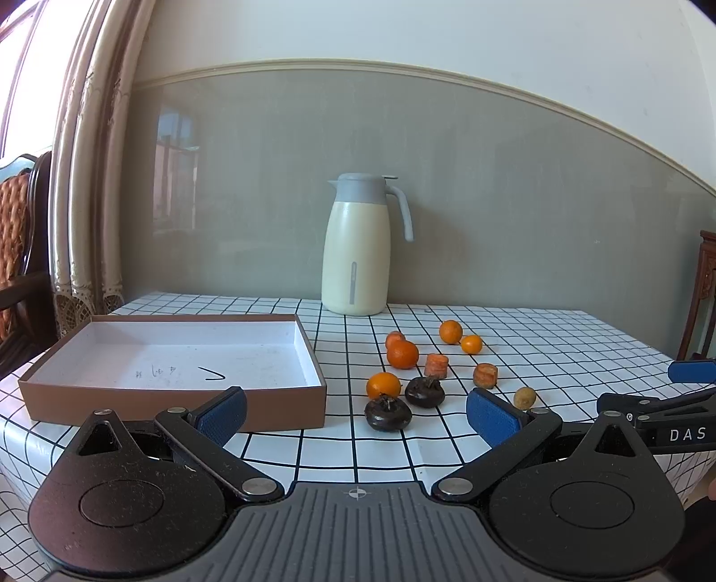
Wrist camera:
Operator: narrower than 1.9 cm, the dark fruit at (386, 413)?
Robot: no
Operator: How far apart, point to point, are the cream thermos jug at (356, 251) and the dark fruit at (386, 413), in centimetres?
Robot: The cream thermos jug at (356, 251) and the dark fruit at (386, 413) are 37.8 cm apart.
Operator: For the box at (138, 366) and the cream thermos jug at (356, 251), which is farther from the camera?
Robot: Of the box at (138, 366) and the cream thermos jug at (356, 251), the one with the larger depth is the cream thermos jug.
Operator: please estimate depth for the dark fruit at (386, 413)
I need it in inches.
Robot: The distance from the camera to the dark fruit at (386, 413) is 12.0 in.
